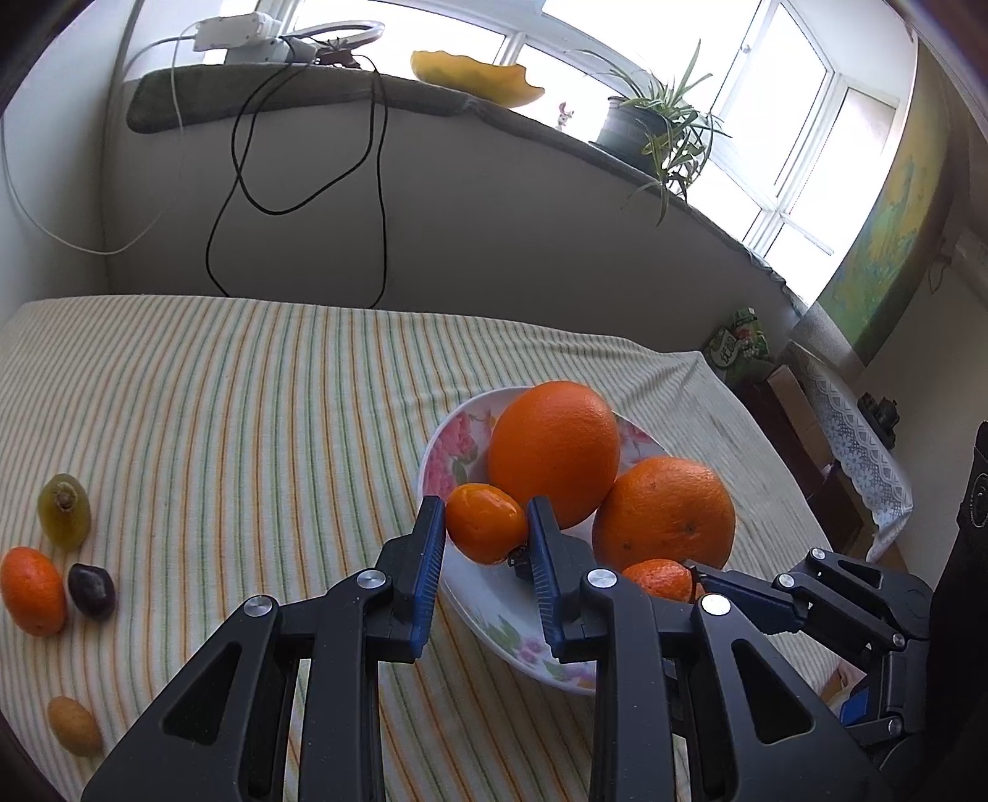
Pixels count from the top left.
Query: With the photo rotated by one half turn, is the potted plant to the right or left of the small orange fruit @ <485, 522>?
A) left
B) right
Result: A
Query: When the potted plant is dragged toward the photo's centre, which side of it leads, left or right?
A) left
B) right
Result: A
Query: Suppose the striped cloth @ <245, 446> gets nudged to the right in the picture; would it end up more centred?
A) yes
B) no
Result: A
